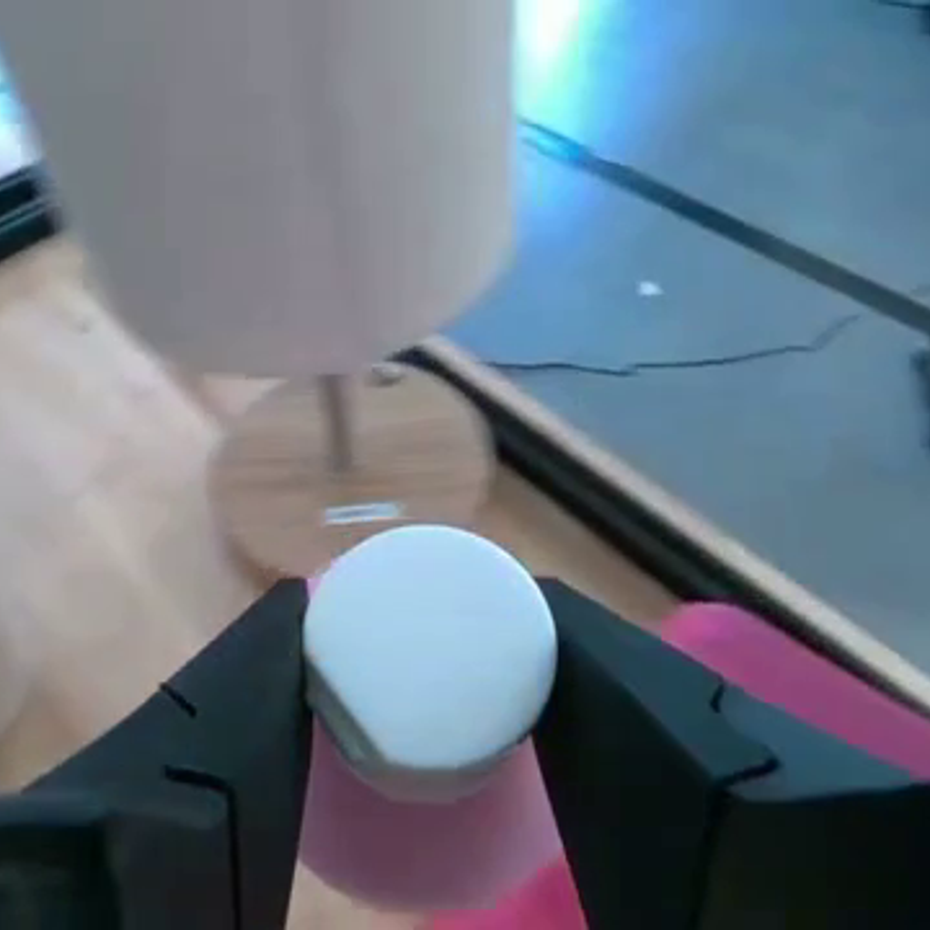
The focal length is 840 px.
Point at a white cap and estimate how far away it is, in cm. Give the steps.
Pixel: (430, 623)
Edge pixels: (334, 564), (515, 745)
Apparent span = sqrt((515 - 334)^2 + (745 - 564)^2) = 256 px
Physical span ≈ 2.7 cm
Depth = focal length * physical span / apparent span = 840 * 2.7 / 256 = 8.9 cm
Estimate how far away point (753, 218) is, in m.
1.88
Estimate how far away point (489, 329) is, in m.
1.75
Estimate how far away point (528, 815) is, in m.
0.10
